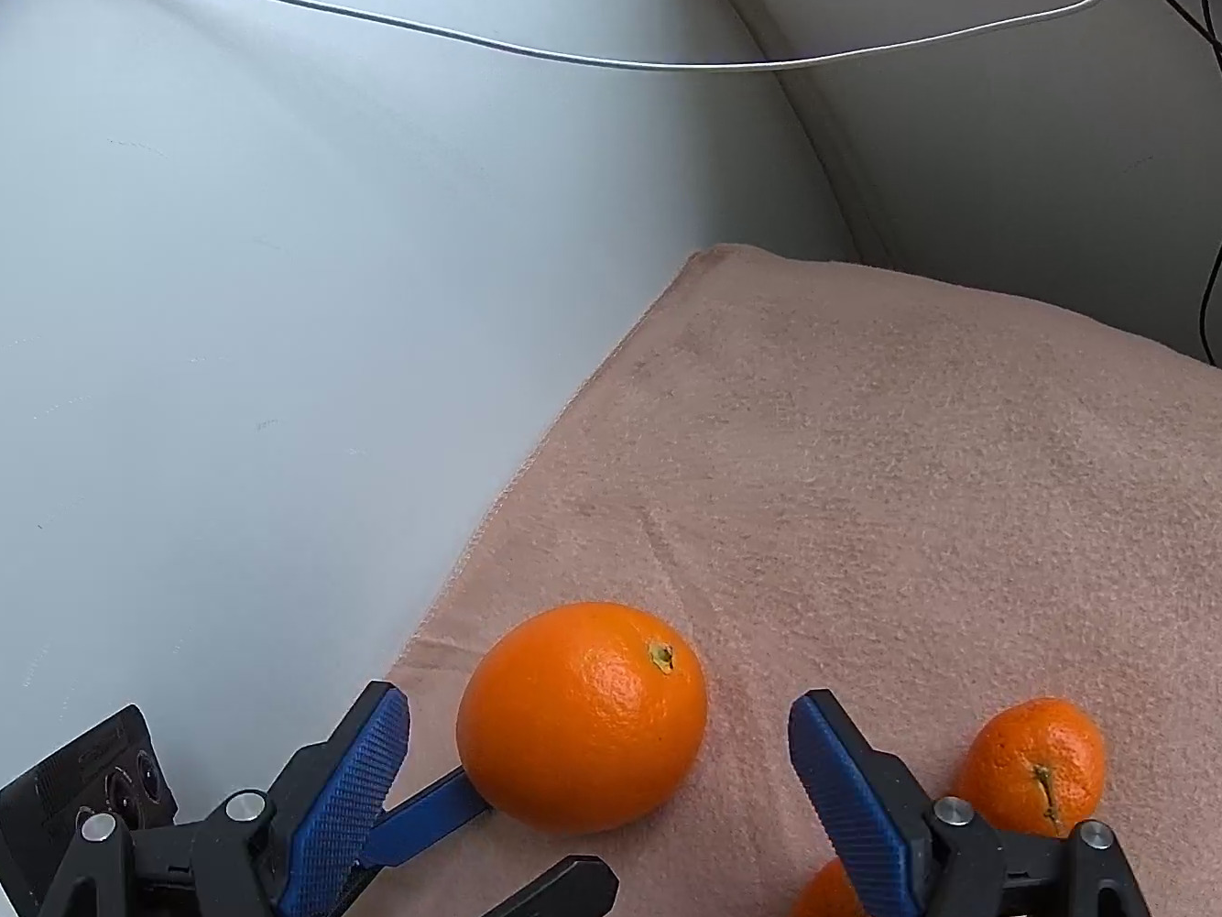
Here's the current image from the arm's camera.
Guess how far the orange at (581, 716) is from the lens. (Unit: centimeters) A rough figure will do.
=> 13 cm
Does the orange at (581, 716) have a width larger than 9 cm?
=> Nope
